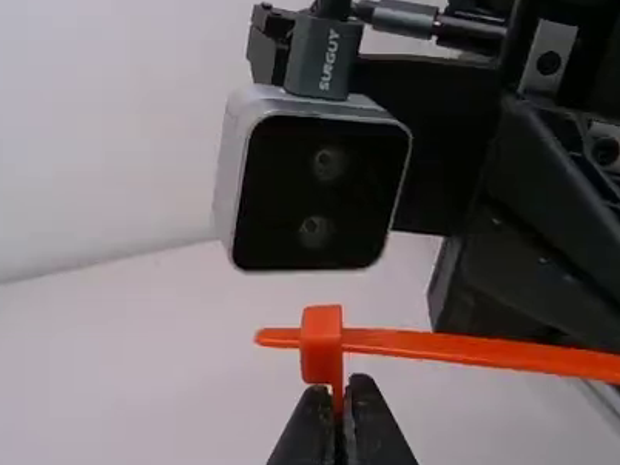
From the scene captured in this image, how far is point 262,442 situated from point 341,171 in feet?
1.630

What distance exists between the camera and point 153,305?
0.815 m

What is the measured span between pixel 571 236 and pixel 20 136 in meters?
0.842

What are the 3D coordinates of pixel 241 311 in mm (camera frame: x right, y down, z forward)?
(-87, 100, 779)

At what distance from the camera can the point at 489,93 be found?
0.513 feet

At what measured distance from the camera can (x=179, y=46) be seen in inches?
31.87

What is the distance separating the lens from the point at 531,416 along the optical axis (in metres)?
0.572

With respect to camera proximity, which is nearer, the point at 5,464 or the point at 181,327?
the point at 5,464

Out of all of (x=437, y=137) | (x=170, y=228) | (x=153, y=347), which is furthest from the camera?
(x=170, y=228)

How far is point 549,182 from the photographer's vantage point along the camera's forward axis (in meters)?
0.120

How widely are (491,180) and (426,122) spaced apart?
0.028 meters

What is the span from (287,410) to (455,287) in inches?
19.42

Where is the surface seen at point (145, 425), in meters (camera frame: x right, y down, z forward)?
(-0.165, 0.194, 0.627)

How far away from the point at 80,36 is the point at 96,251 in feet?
1.054

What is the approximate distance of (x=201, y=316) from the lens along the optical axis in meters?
0.780

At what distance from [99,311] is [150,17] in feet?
1.298

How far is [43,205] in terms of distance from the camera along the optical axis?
874 mm

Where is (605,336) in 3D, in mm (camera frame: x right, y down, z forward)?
(53, 19, 107)

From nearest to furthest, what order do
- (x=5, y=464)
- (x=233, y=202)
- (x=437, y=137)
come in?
(x=233, y=202), (x=437, y=137), (x=5, y=464)

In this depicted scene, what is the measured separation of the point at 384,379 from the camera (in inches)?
25.25

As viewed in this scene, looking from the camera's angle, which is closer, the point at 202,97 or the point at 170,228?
the point at 202,97

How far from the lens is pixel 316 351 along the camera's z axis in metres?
0.091

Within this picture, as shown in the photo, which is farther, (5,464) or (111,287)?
(111,287)
